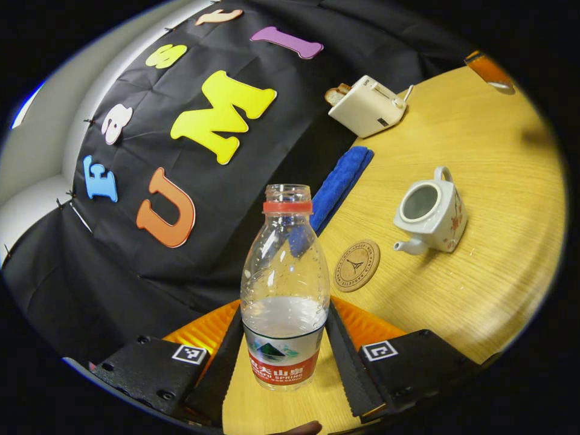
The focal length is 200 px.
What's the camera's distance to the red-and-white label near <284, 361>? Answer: 9.1 centimeters.
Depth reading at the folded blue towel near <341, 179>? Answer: 43.9 centimeters.
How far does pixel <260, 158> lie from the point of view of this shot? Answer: 56.1 centimeters.
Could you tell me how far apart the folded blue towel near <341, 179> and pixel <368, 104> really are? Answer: 22.5 centimeters.
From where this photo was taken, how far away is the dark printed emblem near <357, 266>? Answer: 25.1 centimeters.
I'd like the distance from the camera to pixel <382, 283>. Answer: 19.5 centimeters.
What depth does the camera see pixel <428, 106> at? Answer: 29.9 centimeters.
